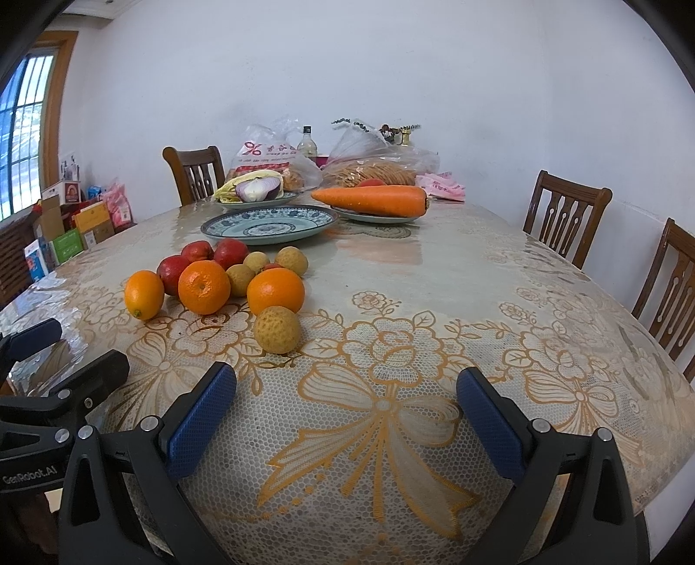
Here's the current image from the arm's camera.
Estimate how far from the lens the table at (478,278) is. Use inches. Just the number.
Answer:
9.0
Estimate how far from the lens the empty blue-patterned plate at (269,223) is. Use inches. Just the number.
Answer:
13.9
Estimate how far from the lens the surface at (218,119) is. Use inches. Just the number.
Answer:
43.2
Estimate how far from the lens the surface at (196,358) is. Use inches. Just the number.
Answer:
4.9
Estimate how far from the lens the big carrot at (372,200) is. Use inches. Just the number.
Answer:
14.0
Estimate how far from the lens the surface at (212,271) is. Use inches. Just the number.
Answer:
5.9
